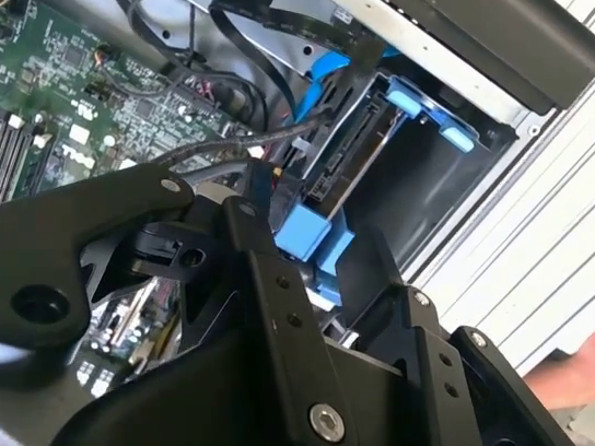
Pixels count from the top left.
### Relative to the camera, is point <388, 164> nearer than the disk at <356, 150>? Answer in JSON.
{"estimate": false}

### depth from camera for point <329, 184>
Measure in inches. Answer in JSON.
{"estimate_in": 8.7}

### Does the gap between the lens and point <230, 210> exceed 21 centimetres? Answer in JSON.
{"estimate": false}

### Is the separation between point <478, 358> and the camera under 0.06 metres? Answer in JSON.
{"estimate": false}

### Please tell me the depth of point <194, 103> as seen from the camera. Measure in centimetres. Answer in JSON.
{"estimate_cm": 33.0}

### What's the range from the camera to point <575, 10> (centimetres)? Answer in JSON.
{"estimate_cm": 31.1}

